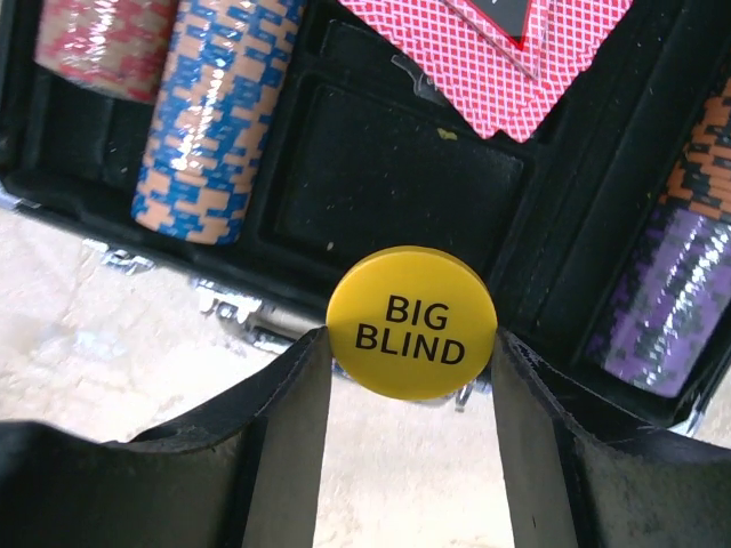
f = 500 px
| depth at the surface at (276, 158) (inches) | 8 |
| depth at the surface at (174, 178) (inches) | 7 |
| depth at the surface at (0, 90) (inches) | 8 |
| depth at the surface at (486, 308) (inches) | 5 |
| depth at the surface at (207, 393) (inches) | 10 |
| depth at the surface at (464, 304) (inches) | 6 |
